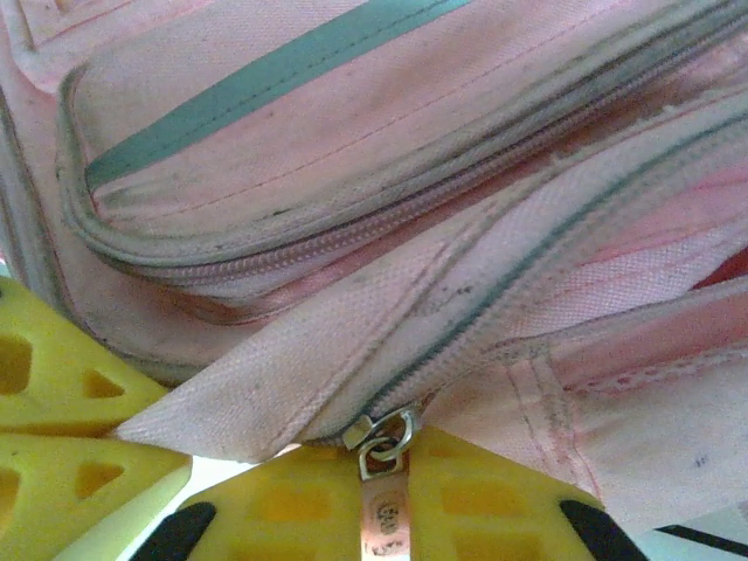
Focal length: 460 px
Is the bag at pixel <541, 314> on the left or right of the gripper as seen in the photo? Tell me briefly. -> Right, I think.
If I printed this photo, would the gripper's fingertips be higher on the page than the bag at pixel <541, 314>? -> No.
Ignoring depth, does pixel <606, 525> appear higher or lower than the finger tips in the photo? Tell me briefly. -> In the photo, pixel <606, 525> appears lower than the finger tips.
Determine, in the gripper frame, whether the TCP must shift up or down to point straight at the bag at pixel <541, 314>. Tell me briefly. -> The gripper should go up.
